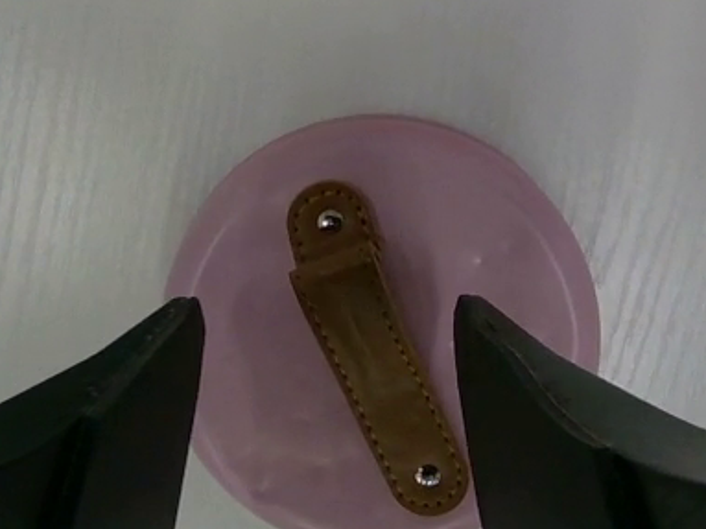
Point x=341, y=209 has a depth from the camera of 16.1 cm.
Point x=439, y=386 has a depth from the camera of 16.8 cm.
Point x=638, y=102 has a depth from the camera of 18.3 cm.
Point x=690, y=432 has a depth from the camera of 8.2 cm.
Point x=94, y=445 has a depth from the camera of 8.4 cm.
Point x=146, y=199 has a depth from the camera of 18.6 cm.
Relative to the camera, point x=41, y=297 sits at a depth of 19.0 cm.
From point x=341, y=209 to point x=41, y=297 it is 8.9 cm.
